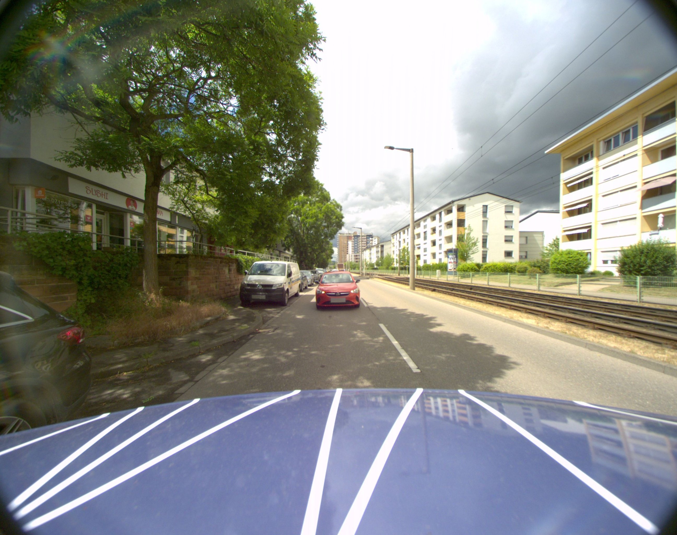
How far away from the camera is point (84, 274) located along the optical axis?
445 cm

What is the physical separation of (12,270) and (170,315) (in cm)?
255

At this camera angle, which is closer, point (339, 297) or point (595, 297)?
point (339, 297)

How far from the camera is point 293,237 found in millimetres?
36507

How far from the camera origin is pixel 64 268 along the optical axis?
13.6 ft

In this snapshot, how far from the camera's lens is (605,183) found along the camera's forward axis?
22097mm

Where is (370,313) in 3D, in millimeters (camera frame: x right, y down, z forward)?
(1117, 1578, 8640)

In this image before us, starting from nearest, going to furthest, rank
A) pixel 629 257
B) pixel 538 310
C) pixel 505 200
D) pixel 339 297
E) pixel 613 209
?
pixel 339 297 → pixel 538 310 → pixel 629 257 → pixel 613 209 → pixel 505 200

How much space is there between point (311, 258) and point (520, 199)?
128ft

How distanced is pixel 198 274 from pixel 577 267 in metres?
28.2

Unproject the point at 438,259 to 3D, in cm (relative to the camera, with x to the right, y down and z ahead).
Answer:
(2045, -223, 4934)

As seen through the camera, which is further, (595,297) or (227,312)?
(595,297)

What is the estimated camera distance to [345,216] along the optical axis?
106 ft

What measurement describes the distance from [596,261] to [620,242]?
261 cm

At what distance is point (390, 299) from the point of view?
40.0 feet

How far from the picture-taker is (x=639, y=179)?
19167 millimetres

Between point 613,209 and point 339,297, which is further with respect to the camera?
point 613,209

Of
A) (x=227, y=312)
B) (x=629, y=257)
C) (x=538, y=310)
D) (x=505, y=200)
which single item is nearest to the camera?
(x=227, y=312)

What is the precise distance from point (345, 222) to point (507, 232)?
1232 inches

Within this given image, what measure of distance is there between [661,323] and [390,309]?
7.97 m

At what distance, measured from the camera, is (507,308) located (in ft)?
31.2

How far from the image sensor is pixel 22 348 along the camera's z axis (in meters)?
1.76

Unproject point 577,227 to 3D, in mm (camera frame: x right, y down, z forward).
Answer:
(24880, -4462, 24899)
